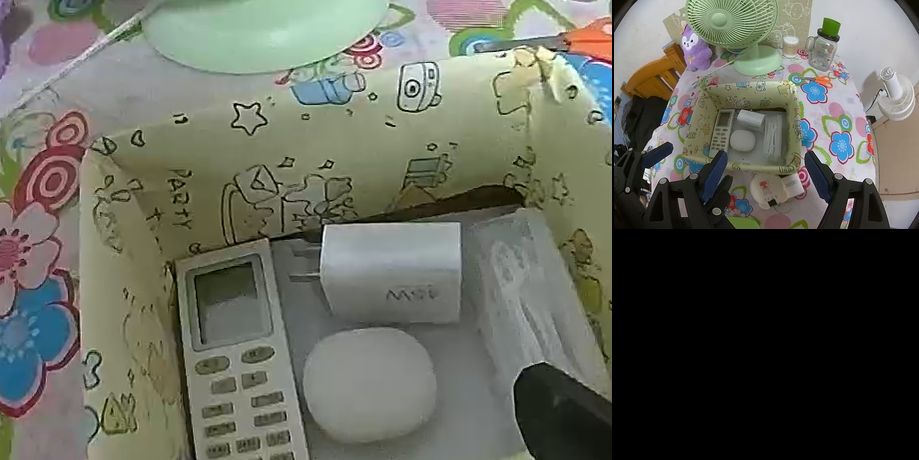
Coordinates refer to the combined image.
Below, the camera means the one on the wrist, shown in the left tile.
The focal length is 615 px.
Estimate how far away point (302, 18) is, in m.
0.362
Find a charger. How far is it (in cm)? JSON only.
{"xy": [391, 271], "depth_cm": 23.9}
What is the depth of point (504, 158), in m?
0.270
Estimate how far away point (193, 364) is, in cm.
25.0
